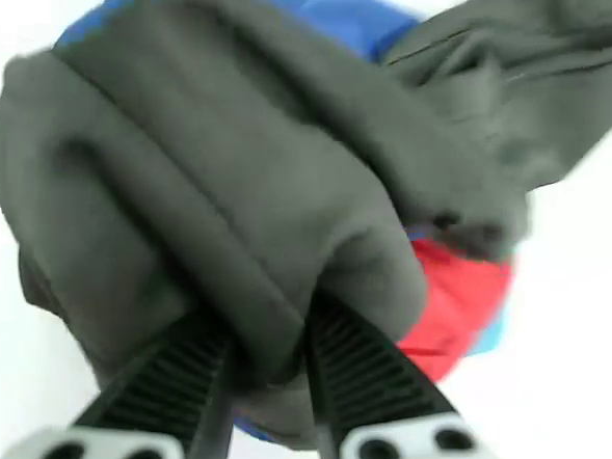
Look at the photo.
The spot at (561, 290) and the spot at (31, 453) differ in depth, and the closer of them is the spot at (31, 453).
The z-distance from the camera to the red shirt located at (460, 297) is 19 cm.
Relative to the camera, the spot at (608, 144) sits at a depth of 21 cm.
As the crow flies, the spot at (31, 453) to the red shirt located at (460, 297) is 16 cm.
